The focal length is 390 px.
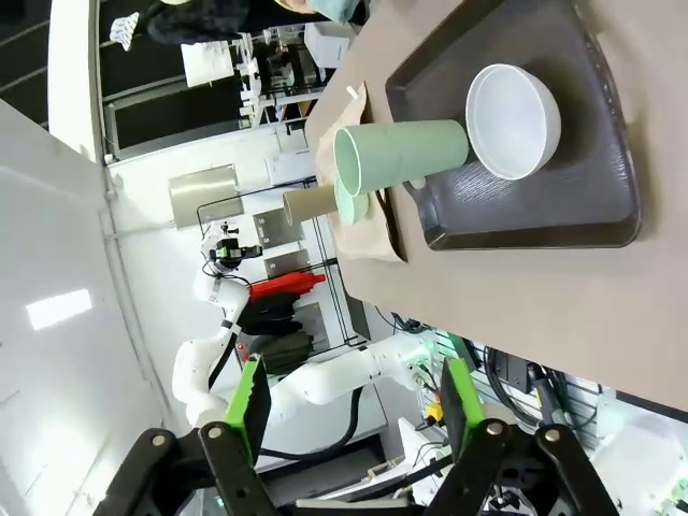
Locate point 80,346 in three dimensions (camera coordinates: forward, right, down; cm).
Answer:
(276.2, -226.7, 69.2)

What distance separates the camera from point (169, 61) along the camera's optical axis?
3503 mm

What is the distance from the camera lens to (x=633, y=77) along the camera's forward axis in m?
0.23

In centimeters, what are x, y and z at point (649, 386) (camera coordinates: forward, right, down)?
(29.0, 30.0, 11.9)

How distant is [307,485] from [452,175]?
5.09 metres

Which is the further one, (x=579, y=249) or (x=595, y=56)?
(x=579, y=249)

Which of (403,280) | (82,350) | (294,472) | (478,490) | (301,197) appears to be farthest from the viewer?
(294,472)

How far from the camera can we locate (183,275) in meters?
4.10

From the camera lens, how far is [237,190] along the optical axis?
4144mm

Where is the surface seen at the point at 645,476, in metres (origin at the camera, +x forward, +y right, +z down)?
(0.342, 0.386, 0.272)

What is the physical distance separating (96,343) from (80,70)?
277.5 centimetres

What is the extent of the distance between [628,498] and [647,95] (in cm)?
45.0

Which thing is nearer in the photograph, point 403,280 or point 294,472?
point 403,280

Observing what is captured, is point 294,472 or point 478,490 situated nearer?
point 478,490

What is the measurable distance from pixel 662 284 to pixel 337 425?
469.4 centimetres

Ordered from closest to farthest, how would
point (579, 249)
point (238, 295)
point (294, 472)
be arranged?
point (579, 249)
point (238, 295)
point (294, 472)

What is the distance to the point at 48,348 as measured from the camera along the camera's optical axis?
233.1 cm

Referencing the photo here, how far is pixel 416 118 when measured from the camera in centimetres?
57.7

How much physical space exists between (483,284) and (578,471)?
49.4cm

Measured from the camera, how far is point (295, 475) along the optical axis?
4.67 m

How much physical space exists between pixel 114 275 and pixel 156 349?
1023mm

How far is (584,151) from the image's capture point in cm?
31.1

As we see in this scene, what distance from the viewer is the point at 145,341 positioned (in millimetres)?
4057
